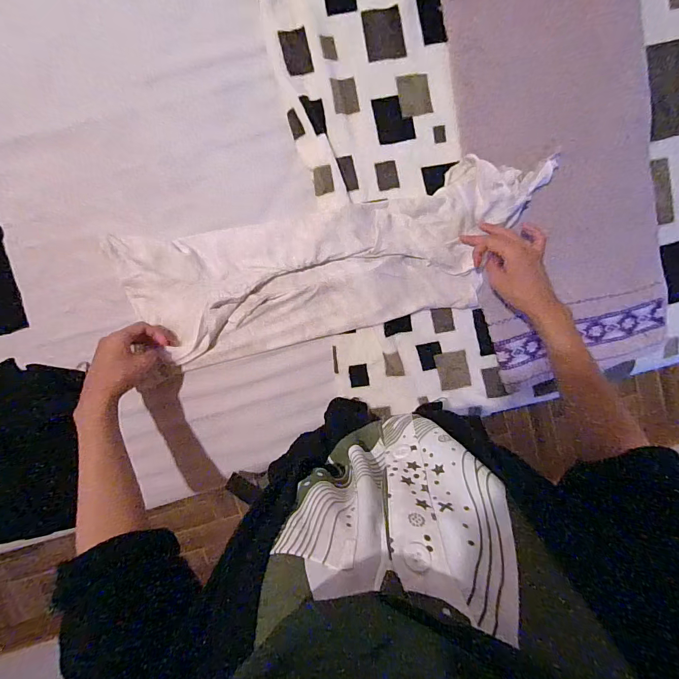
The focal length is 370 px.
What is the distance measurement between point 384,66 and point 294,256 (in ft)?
0.890

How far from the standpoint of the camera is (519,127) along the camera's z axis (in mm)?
499

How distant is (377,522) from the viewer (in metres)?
0.237

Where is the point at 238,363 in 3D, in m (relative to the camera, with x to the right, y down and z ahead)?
(-0.146, 0.035, 0.538)

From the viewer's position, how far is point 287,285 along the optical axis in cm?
52.2

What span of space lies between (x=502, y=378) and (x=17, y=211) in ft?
2.339

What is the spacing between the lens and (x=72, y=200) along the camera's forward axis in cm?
48.4

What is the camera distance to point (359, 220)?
49.9cm

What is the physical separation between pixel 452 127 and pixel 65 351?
2.035 ft

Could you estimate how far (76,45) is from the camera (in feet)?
1.487

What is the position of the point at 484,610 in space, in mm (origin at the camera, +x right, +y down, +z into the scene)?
(71, 133, 181)

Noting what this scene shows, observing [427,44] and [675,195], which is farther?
[675,195]

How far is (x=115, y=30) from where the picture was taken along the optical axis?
456 millimetres

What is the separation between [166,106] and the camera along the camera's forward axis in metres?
0.476

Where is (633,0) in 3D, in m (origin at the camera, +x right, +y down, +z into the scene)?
(0.390, -0.449, 0.491)

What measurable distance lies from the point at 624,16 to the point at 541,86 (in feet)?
0.463

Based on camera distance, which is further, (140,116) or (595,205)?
(595,205)

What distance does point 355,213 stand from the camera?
0.497 m

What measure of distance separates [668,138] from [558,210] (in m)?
0.182

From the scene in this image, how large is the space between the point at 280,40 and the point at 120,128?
23.3 cm
